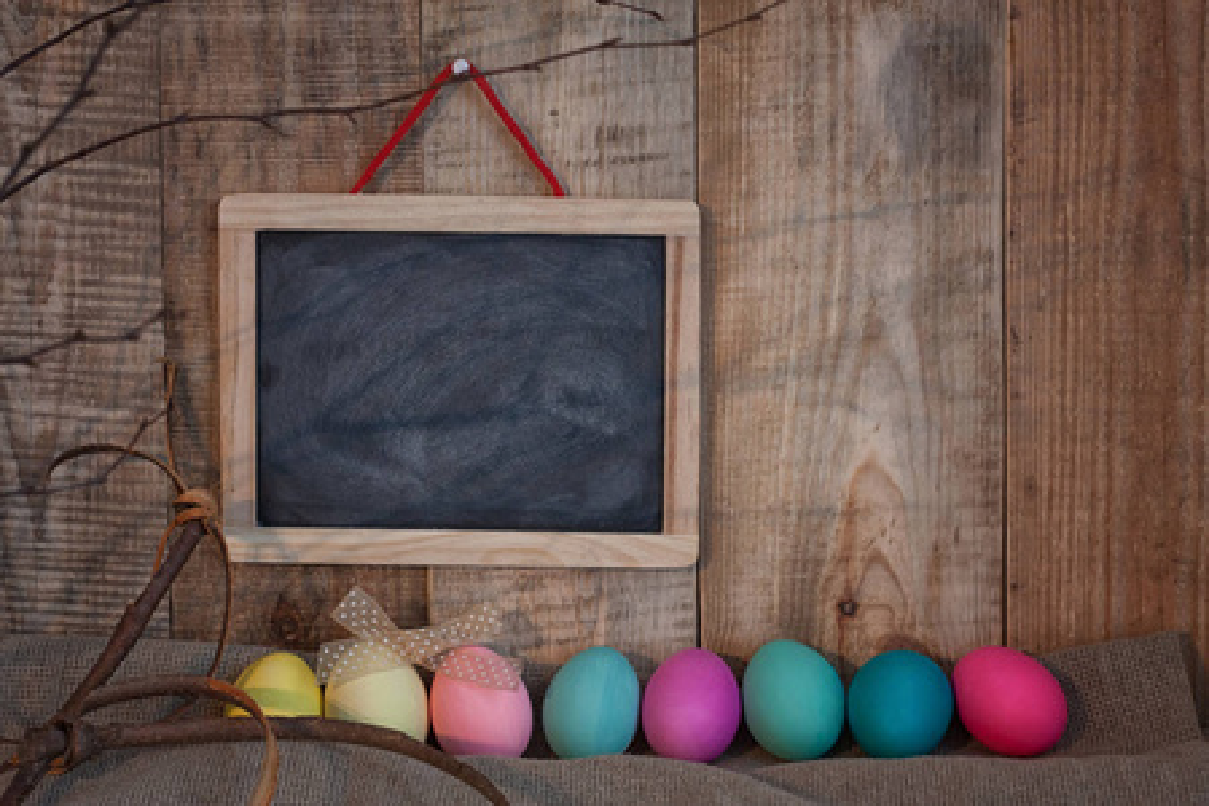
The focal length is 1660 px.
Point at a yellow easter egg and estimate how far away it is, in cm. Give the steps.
Pixel: (380, 699)
Edge pixels: (326, 694), (425, 705)
Size in pixels = √((425 - 326)² + (705 - 694)²) = 100 px
Real size ≈ 4.8 cm
Distance from the camera = focal length · real size / size in pixels = 1660 · 4.8 / 100 = 79.7 cm
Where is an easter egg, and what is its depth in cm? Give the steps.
Pixel: (793, 699)
Edge pixels: (775, 643), (812, 756)
Size in pixels = √((812 - 775)² + (756 - 643)²) = 119 px
Real size ≈ 5.8 cm
Distance from the camera = focal length · real size / size in pixels = 1660 · 5.8 / 119 = 80.9 cm
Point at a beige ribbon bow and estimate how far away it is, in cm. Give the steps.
Pixel: (415, 646)
Edge pixels: (323, 646), (519, 662)
Size in pixels = √((519 - 323)² + (662 - 646)²) = 197 px
Real size ≈ 9.9 cm
Distance from the camera = focal length · real size / size in pixels = 1660 · 9.9 / 197 = 83.4 cm
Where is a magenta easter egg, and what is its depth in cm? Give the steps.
Pixel: (691, 707)
Edge pixels: (683, 758), (702, 651)
Size in pixels = √((702 - 683)² + (758 - 651)²) = 109 px
Real size ≈ 5.3 cm
Distance from the camera = focal length · real size / size in pixels = 1660 · 5.3 / 109 = 80.7 cm
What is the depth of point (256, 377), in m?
0.849
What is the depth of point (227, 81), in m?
0.849
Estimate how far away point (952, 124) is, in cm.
84.5
